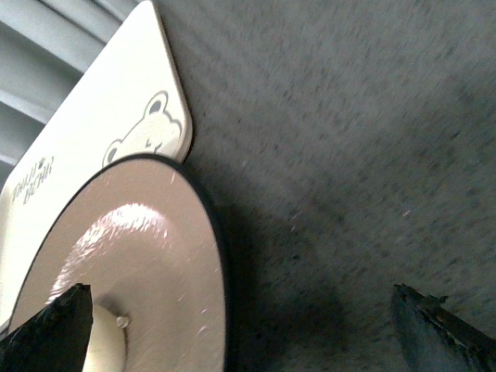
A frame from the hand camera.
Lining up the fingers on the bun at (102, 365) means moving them 6 cm to the left and 10 cm down.
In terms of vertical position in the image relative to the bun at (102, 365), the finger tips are further up.
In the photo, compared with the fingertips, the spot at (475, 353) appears lower.
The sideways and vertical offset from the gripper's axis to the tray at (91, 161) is 12 cm to the left and 8 cm down.
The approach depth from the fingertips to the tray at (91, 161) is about 28 cm.
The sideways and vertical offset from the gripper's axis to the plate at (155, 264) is 4 cm to the left and 6 cm down.
